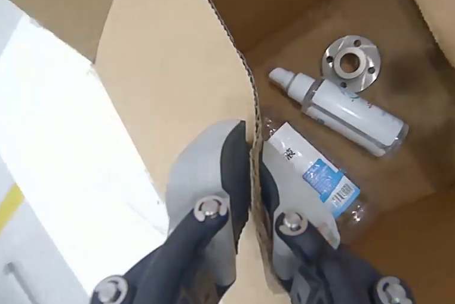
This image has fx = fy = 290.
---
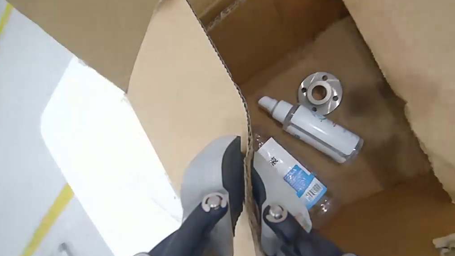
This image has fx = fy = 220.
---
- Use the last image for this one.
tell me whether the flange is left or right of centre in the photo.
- right
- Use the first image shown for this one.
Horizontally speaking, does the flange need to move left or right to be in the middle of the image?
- left
